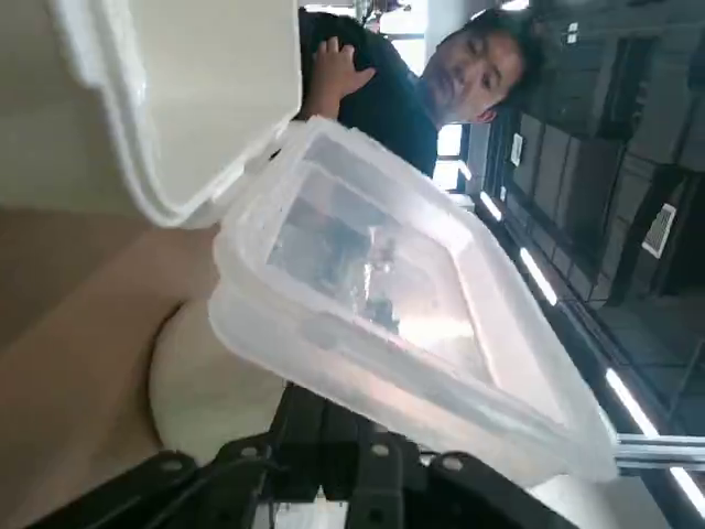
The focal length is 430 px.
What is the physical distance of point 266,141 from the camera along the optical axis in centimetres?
19.7

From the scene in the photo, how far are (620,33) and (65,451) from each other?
510.3 cm

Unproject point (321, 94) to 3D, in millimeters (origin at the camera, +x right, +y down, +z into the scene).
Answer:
(-66, -332, 805)

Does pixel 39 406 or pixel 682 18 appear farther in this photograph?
pixel 682 18

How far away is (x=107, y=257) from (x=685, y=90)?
169.53 inches

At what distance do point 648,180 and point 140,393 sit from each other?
14.392 feet

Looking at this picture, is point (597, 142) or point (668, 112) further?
point (597, 142)

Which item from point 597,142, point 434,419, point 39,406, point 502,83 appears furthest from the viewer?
point 597,142

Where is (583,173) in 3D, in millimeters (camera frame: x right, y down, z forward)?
(2418, -1017, 4503)

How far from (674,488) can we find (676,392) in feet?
2.616

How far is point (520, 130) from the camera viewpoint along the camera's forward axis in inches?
225.41

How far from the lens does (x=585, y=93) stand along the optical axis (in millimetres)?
4452

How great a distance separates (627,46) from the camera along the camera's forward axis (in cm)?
387.3

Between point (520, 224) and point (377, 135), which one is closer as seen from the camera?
point (377, 135)

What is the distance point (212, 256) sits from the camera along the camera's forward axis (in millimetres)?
404

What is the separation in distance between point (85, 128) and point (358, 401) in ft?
0.318

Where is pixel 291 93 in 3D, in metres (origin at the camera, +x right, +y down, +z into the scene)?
(-0.042, -0.115, 0.278)

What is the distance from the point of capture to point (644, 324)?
3723 mm

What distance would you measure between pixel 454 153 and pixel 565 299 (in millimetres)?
2756

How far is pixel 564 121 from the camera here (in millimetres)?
4796

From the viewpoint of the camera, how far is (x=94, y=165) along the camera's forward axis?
0.091 m

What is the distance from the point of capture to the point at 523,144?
5.664 m

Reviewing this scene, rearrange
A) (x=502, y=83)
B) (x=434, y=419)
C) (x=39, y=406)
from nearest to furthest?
1. (x=434, y=419)
2. (x=39, y=406)
3. (x=502, y=83)
